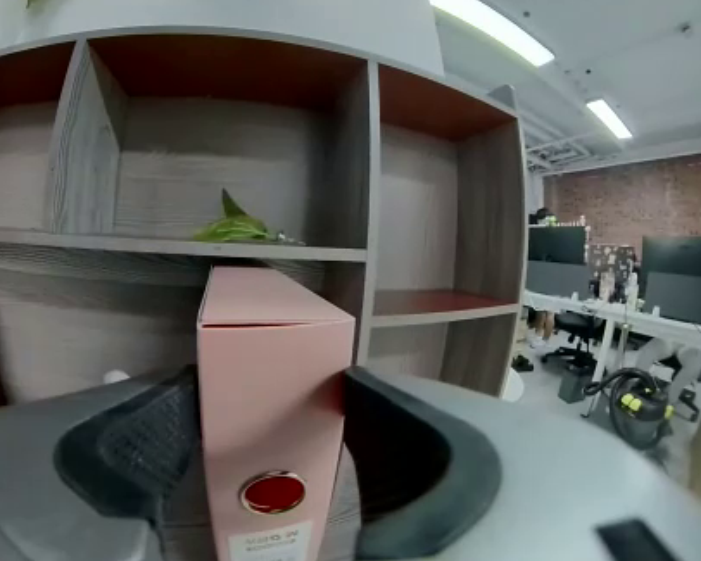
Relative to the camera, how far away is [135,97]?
224mm

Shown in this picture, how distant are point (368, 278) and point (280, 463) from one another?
189 millimetres

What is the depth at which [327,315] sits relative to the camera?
0.323 ft

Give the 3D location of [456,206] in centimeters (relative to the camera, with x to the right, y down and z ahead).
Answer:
(19.7, -12.9, 47.0)

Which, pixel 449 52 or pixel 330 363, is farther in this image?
pixel 449 52

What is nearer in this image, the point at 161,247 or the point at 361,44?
the point at 161,247

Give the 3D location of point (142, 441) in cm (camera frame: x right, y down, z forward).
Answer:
(-5.1, 4.5, 5.0)

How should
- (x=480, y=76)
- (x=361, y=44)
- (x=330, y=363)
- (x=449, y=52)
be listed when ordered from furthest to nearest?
(x=480, y=76)
(x=449, y=52)
(x=361, y=44)
(x=330, y=363)

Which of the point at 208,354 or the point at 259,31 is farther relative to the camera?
the point at 259,31

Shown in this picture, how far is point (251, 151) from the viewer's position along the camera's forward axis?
12.31 inches

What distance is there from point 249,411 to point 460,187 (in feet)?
1.610

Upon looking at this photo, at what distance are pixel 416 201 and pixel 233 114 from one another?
31.9cm

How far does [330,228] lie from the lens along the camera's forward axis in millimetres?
340

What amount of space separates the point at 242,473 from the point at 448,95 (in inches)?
16.34

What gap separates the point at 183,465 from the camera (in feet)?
0.233

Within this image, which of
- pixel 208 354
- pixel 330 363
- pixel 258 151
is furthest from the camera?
pixel 258 151

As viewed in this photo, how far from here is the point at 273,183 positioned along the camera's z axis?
33.4cm

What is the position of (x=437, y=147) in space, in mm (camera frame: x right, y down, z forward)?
(165, -229, 437)

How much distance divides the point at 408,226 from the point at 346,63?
0.265 m

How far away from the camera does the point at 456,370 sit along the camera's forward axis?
1.550ft

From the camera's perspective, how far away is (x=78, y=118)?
0.131 m

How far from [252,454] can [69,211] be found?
0.271 meters

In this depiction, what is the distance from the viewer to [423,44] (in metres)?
0.416
